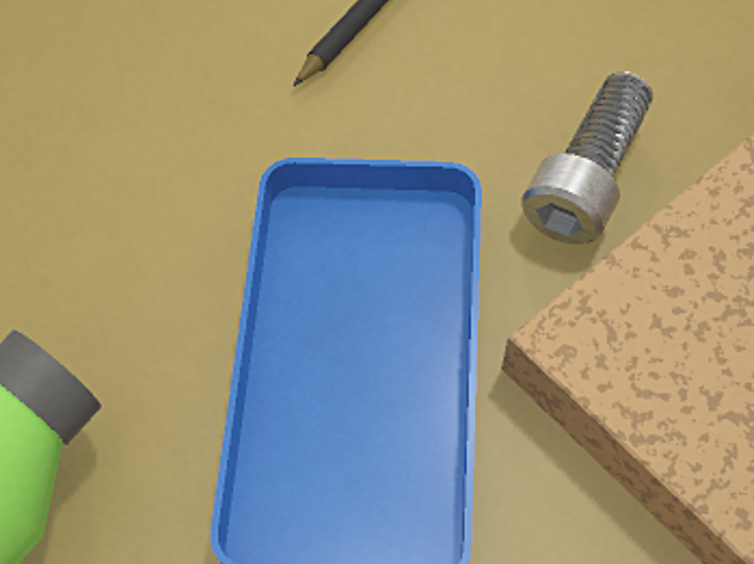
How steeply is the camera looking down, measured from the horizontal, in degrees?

61°

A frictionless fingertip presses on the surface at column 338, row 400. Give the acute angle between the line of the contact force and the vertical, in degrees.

0°

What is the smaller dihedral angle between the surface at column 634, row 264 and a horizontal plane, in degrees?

0°

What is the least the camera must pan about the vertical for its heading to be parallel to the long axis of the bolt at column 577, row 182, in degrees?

31°

